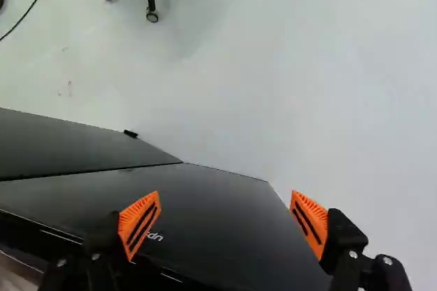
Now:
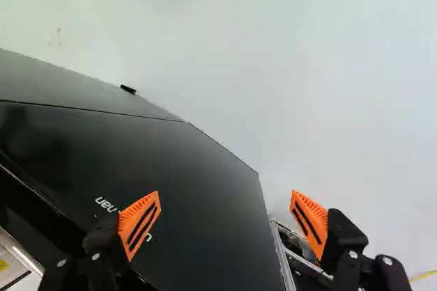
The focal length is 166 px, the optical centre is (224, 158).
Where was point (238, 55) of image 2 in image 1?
[231, 100]
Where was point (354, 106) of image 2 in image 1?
[342, 141]
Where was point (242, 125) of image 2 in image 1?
[238, 163]
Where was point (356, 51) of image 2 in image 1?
[337, 92]
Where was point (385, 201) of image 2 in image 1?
[388, 233]
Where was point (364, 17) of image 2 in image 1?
[341, 63]
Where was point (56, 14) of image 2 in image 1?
[67, 69]
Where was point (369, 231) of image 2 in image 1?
hidden
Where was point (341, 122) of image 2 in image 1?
[332, 156]
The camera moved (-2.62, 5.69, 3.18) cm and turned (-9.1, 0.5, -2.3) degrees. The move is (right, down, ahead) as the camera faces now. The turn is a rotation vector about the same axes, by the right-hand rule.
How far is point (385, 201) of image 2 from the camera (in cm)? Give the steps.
Same point in image 1: (388, 233)
Lens distortion: too large to triangulate
Estimated depth ≈ 82.6 cm
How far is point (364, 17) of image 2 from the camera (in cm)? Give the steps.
Same point in image 1: (341, 63)
Lens distortion: too large to triangulate
Estimated depth ≈ 72.0 cm
